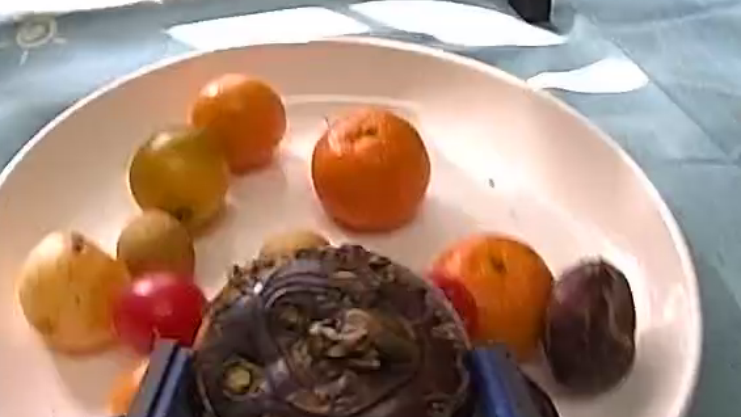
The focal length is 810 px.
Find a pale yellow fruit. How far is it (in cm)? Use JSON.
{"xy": [72, 290], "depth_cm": 24.5}
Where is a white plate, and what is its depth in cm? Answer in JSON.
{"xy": [641, 241], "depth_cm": 28.7}
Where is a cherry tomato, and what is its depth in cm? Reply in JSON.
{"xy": [159, 310], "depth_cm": 23.9}
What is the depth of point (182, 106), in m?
0.35
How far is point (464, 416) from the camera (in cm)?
10.9
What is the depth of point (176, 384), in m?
0.11
